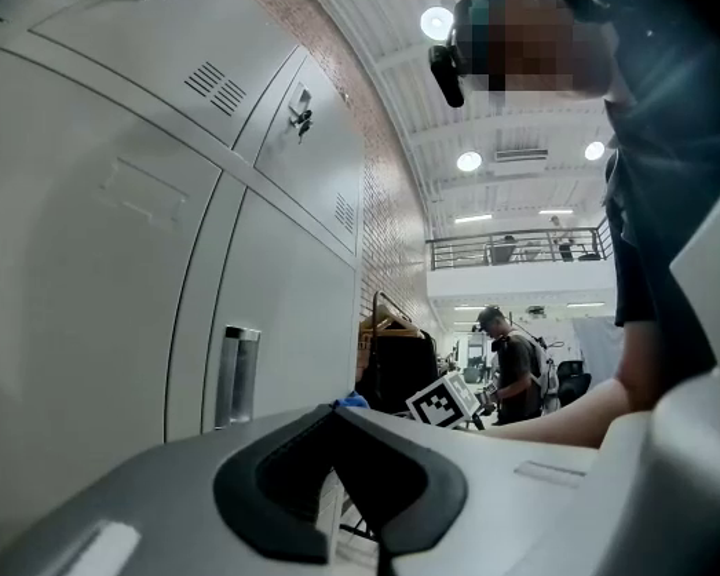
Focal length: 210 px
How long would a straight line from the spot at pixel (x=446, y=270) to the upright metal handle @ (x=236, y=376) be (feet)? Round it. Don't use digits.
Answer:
sixteen feet
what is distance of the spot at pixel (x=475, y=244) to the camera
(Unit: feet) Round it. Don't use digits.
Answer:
fifteen feet
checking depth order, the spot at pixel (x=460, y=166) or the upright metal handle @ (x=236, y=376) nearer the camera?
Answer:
the upright metal handle @ (x=236, y=376)
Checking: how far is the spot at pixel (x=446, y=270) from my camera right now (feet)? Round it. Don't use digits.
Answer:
fifteen feet
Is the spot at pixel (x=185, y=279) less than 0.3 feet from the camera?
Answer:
no
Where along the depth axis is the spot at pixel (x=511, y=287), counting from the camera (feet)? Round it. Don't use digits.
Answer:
thirteen feet
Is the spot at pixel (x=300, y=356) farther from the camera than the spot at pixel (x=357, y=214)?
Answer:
no
